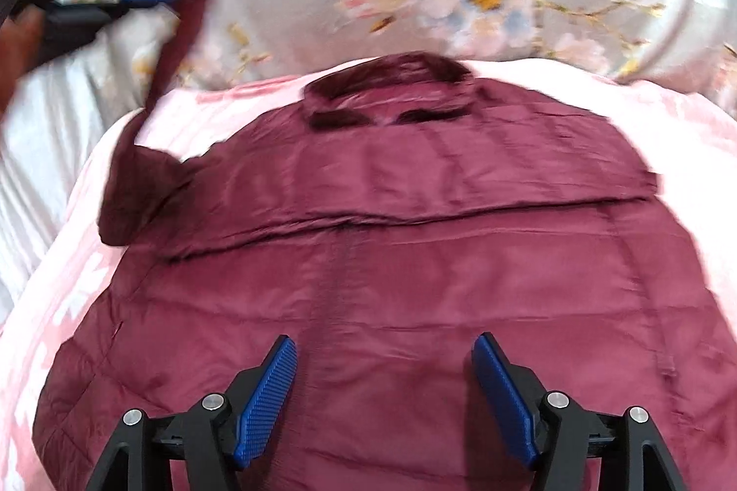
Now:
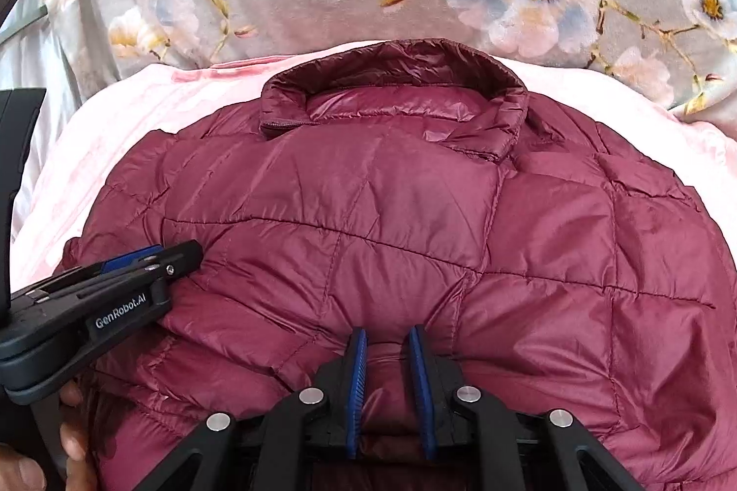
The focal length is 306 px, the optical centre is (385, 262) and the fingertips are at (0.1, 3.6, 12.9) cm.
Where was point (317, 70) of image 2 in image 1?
[336, 80]
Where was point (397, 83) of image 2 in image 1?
[392, 84]
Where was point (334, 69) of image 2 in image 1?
[348, 78]
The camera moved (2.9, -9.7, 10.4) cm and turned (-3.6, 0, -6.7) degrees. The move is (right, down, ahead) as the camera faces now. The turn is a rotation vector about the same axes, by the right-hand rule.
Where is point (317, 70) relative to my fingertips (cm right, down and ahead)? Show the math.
Same point in image 1: (336, 80)
Lens distortion: too large to triangulate
Depth ≈ 24.4 cm
Right of the camera ≈ -6.5 cm
Down from the camera ≈ -18.3 cm
From the fingertips = (right, down, depth) - fingertips = (-6.5, -18.3, 24.4) - (0.1, 3.6, 12.9) = (-6.6, -21.9, 11.5) cm
Between the fingers? no
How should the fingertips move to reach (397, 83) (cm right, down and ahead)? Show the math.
Same point in image 1: (392, 84)
Lens distortion: too large to triangulate
Depth ≈ 25.9 cm
Right of the camera ≈ 1.1 cm
Down from the camera ≈ -17.3 cm
From the fingertips = (right, down, depth) - fingertips = (1.1, -17.3, 25.9) - (0.1, 3.6, 12.9) = (1.0, -20.9, 13.0) cm
Between the fingers? no
